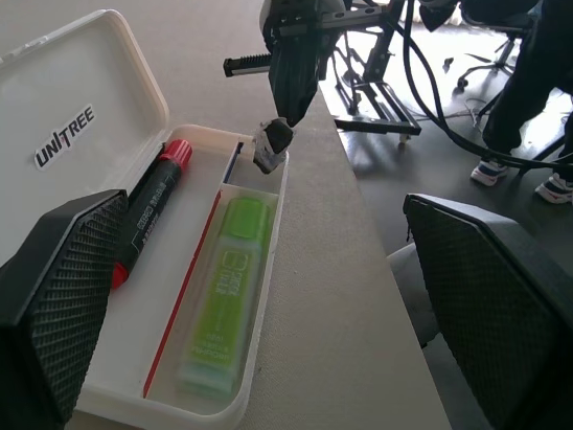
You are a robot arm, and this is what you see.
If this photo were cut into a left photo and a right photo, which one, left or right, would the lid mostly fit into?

left

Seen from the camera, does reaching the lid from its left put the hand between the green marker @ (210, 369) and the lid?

no

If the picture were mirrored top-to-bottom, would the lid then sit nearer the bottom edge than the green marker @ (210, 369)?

yes

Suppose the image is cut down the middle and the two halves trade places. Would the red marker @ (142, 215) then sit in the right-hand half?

yes

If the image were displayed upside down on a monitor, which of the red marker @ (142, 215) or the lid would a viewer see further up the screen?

the red marker

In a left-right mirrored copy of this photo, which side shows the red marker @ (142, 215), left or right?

right

